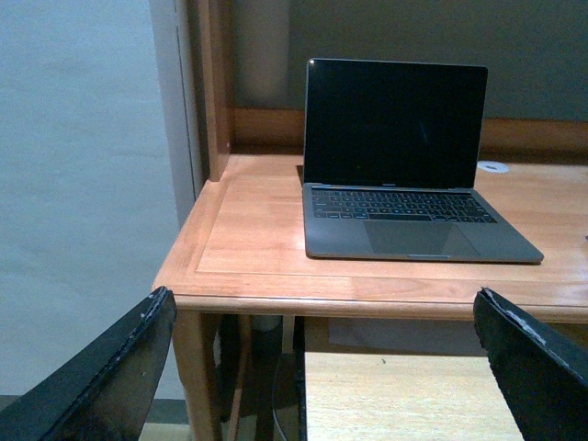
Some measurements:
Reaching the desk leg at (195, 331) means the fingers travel 123 millimetres to the left, 251 millimetres down and 231 millimetres forward.
